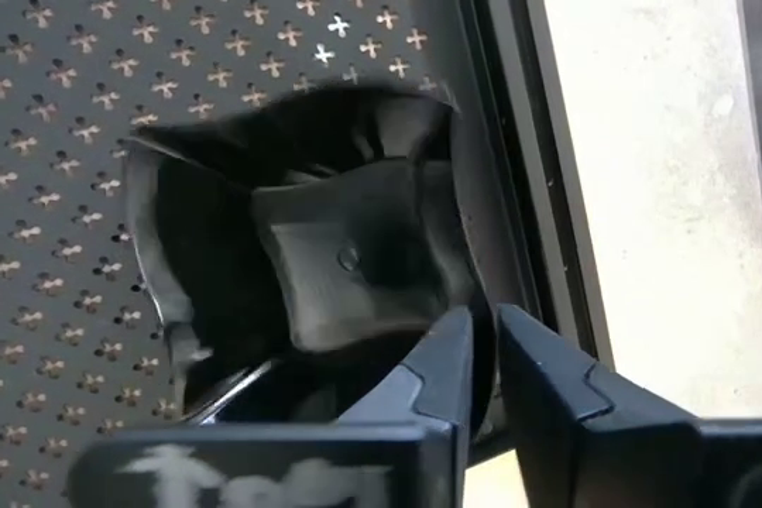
Give the two-axis move, ignoring depth, that centers the gripper on the mini plate @ (x=318, y=254). (in inches) A rough figure will do. Write numbers in words.
Two inches left, zero inches up.
How far does the hand have to reach forward to get level with the mini plate @ (x=318, y=254), in inches? A rough figure will do. Write numbers in words.
Two inches.
